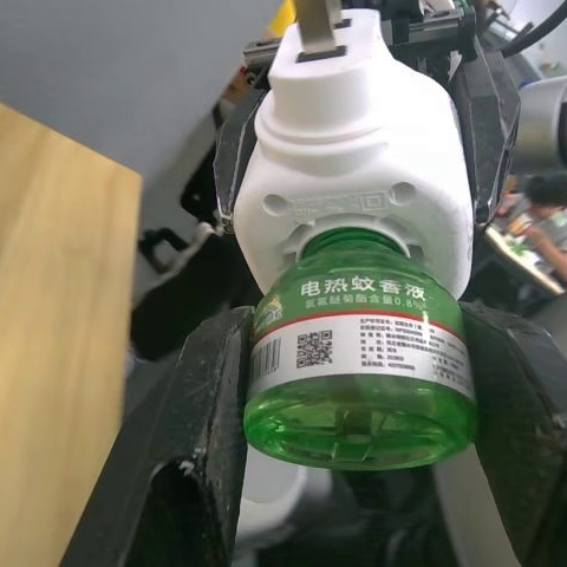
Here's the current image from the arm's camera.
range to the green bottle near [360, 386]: 0.07 meters
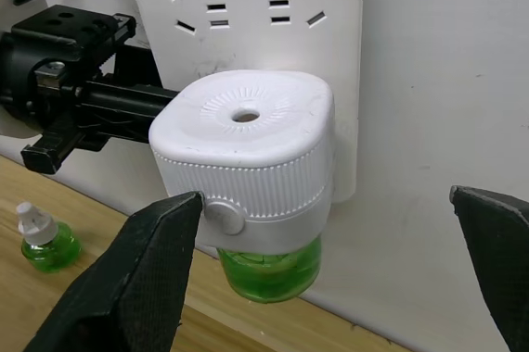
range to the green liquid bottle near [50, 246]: 0.35 meters
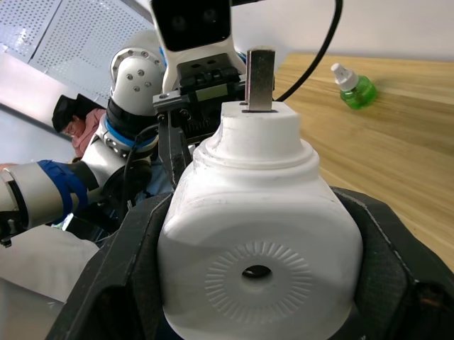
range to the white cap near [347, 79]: 0.40 meters
